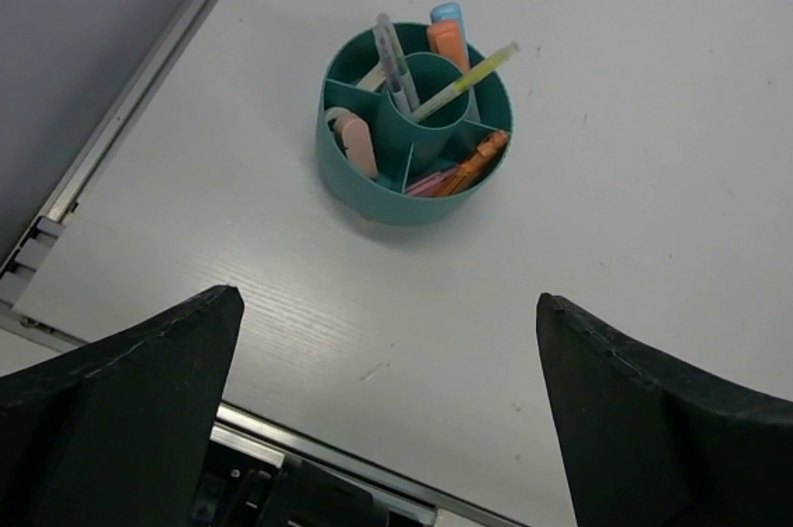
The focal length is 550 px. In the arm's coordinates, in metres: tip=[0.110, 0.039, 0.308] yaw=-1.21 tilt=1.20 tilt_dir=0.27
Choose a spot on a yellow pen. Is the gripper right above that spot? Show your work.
Yellow pen: pixel (483, 69)
Going straight down, the gripper lands at: (307, 374)
Error right in the picture ≈ 0.095 m
Error up in the picture ≈ 0.196 m
Picture right, in the arm's axes = (cos(yaw), sin(yaw)) = (cos(-1.21), sin(-1.21)) = (0.353, -0.936)
Picture up, in the arm's axes = (-sin(yaw), cos(yaw)) = (0.936, 0.353)
Move = error right × picture right + error up × picture up = 0.095 × (0.353, -0.936) + 0.196 × (0.936, 0.353) = (0.217, -0.020) m
Target = tip + move = (0.110, 0.039) + (0.217, -0.020) = (0.327, 0.019) m
Length of the move = √(0.217² + (-0.020)²) = 0.218 m
Lined up (within 0.02 m)? 0.218 ≥ 0.02, so no
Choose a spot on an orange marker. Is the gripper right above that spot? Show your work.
Orange marker: pixel (486, 151)
Going straight down, the gripper lands at: (307, 374)
Error right in the picture ≈ 0.116 m
Error up in the picture ≈ 0.161 m
Picture right, in the arm's axes = (cos(yaw), sin(yaw)) = (cos(-1.21), sin(-1.21)) = (0.353, -0.936)
Picture up, in the arm's axes = (-sin(yaw), cos(yaw)) = (0.936, 0.353)
Move = error right × picture right + error up × picture up = 0.116 × (0.353, -0.936) + 0.161 × (0.936, 0.353) = (0.192, -0.052) m
Target = tip + move = (0.110, 0.039) + (0.192, -0.052) = (0.302, -0.013) m
Length of the move = √(0.192² + (-0.052)²) = 0.199 m
Lined up (within 0.02 m)? 0.199 ≥ 0.02, so no
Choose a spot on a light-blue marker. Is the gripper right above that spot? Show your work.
Light-blue marker: pixel (450, 11)
Going straight down, the gripper lands at: (307, 374)
Error right in the picture ≈ 0.078 m
Error up in the picture ≈ 0.256 m
Picture right, in the arm's axes = (cos(yaw), sin(yaw)) = (cos(-1.21), sin(-1.21)) = (0.353, -0.936)
Picture up, in the arm's axes = (-sin(yaw), cos(yaw)) = (0.936, 0.353)
Move = error right × picture right + error up × picture up = 0.078 × (0.353, -0.936) + 0.256 × (0.936, 0.353) = (0.267, 0.017) m
Target = tip + move = (0.110, 0.039) + (0.267, 0.017) = (0.377, 0.056) m
Length of the move = √(0.267² + 0.017²) = 0.268 m
Lined up (within 0.02 m)? 0.268 ≥ 0.02, so no
